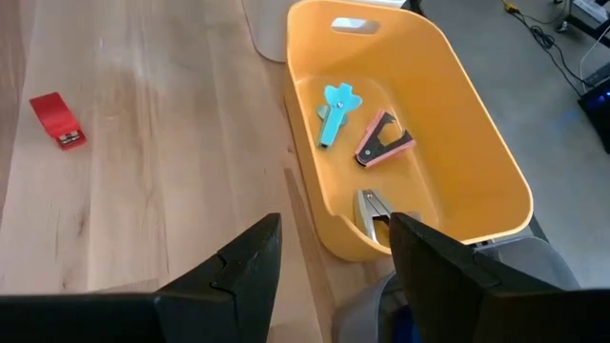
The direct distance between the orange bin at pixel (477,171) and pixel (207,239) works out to 20.9 centimeters.
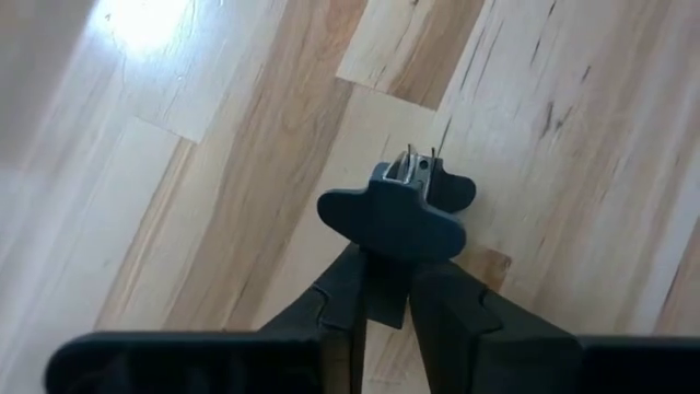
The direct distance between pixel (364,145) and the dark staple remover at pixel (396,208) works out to 5.5 centimeters.
